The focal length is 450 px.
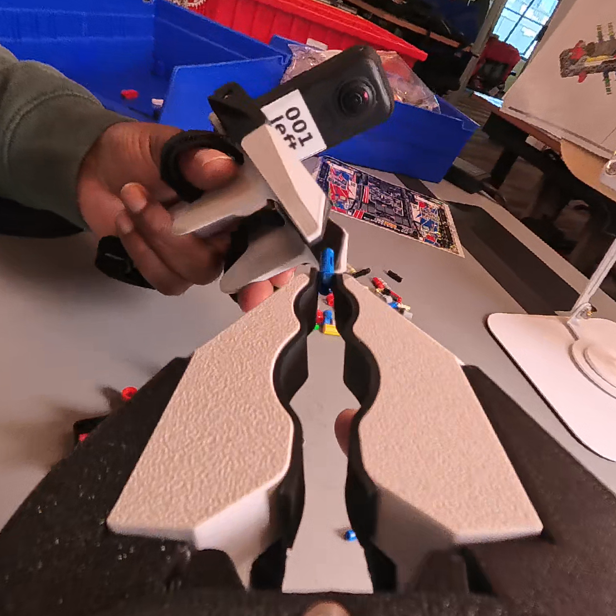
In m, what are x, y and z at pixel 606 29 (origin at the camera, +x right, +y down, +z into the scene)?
(0.272, -0.252, 0.398)

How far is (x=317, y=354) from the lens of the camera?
1.053ft

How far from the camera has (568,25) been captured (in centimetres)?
42.9

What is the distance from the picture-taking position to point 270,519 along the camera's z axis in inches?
2.76

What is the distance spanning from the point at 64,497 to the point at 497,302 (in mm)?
467

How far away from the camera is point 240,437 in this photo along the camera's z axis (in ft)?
0.255

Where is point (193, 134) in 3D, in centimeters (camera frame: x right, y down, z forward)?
(-5.1, -7.9, 20.9)

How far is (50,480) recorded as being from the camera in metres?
0.072

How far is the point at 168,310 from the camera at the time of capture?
0.312 meters

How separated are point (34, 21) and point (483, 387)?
1.979 ft

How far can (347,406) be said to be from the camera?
11.43 inches

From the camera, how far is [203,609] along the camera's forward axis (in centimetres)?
5.1

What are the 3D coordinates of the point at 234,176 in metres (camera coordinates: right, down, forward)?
(-0.031, -0.057, 0.199)

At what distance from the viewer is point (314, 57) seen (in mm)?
676
